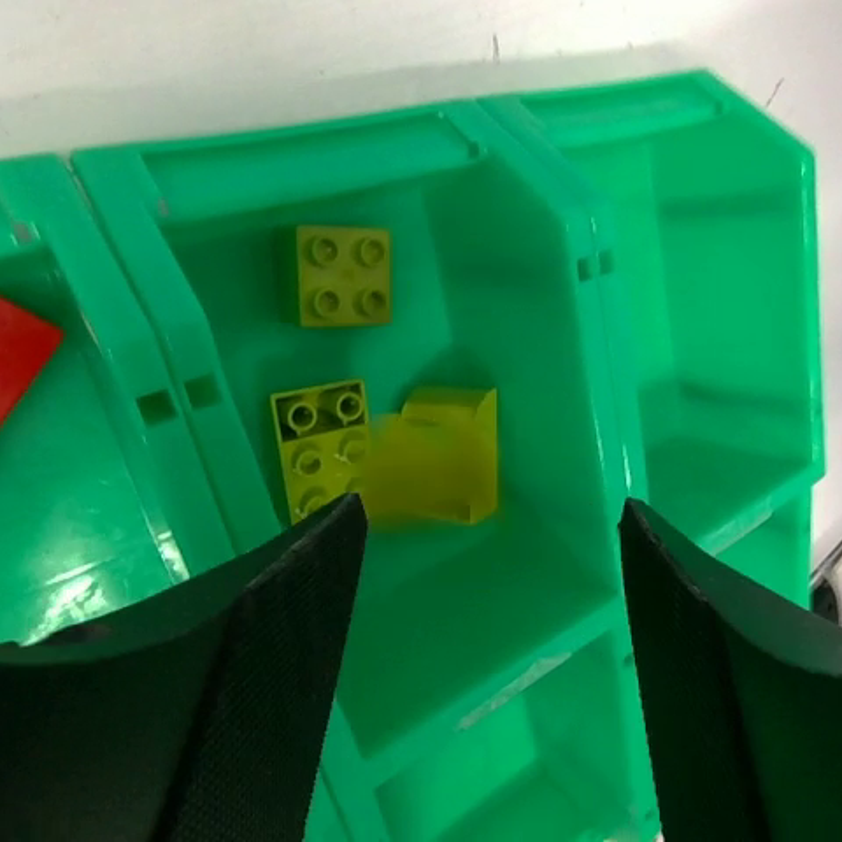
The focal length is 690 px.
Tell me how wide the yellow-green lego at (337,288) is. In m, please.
0.032 metres
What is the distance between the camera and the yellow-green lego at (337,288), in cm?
21.6 centimetres
